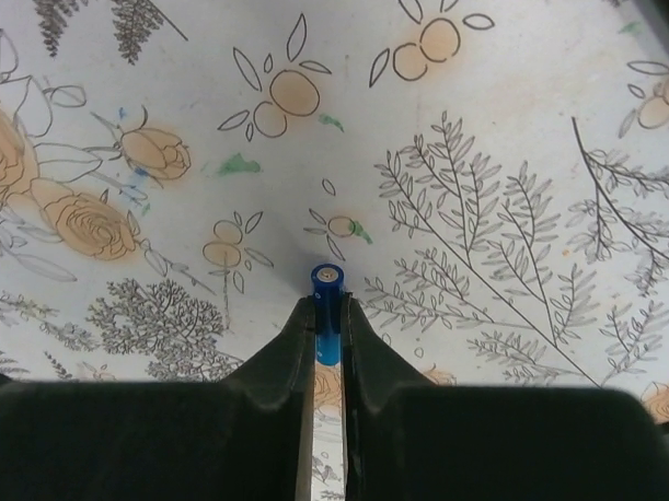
Prompt: How much distance separates the camera from point 85,14? Reply in plain English.
Response: I'd say 3.9 inches.

Prompt: Range to point 303,193? Reply in plain English.
Response: Depth: 5.0 inches.

Prompt: distance camera point 83,158
Reply in plain English.
Response: It's about 4.8 inches away.

